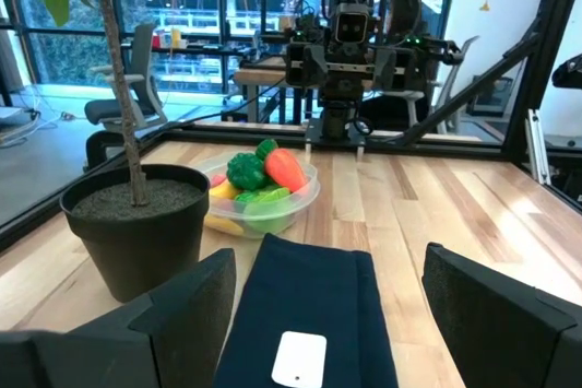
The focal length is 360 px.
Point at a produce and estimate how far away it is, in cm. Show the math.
Position in the image: (245, 174)
Opposite edges: (227, 172), (263, 172)
Span in the image = 263 - 227 = 36 px
True span ≈ 4.7 cm
Distance from the camera = focal length × true span / span in the image = 360 × 4.7 / 36 = 47.0 cm
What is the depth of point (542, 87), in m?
0.659
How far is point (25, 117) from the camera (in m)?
3.899
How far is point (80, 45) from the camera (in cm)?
419.0
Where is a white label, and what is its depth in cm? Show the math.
Position in the image: (298, 365)
Opposite edges: (276, 357), (324, 364)
Span in the image = √((324 - 276)² + (364 - 357)²) = 49 px
True span ≈ 3.5 cm
Distance from the camera = focal length × true span / span in the image = 360 × 3.5 / 49 = 25.7 cm
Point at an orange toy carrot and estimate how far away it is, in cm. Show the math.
Position in the image: (282, 165)
Opposite edges: (269, 153), (302, 186)
Span in the image = √((302 - 269)² + (186 - 153)²) = 47 px
True span ≈ 6.0 cm
Distance from the camera = focal length × true span / span in the image = 360 × 6.0 / 47 = 46.0 cm
